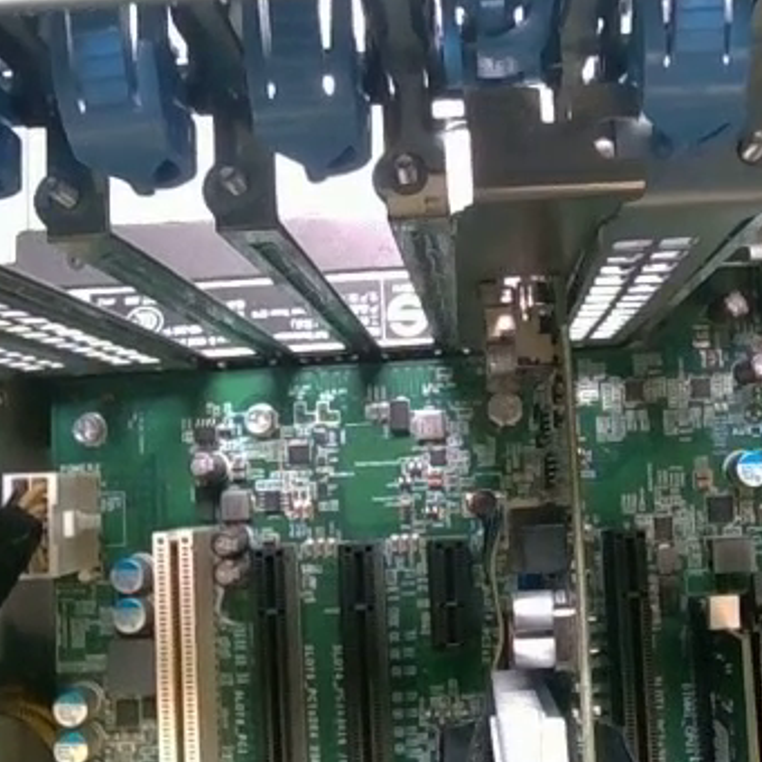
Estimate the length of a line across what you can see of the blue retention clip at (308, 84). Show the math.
Physical size ≈ 1.2 cm
Opposite edges: (249, 93), (362, 77)
Size in pixels = √((362 − 249)² + (93 − 77)²) = 114 px
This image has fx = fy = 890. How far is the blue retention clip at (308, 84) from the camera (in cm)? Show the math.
Depth = focal length × physical size ÷ size in pixels = 890 × 1.2 ÷ 114 = 9.4 cm
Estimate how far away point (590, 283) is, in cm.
13.8
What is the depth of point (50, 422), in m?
0.22
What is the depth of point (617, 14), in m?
0.10
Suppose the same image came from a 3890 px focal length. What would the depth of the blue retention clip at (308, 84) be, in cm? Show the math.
Depth = focal length × physical size ÷ size in pixels = 3890 × 1.2 ÷ 114 = 40.9 cm
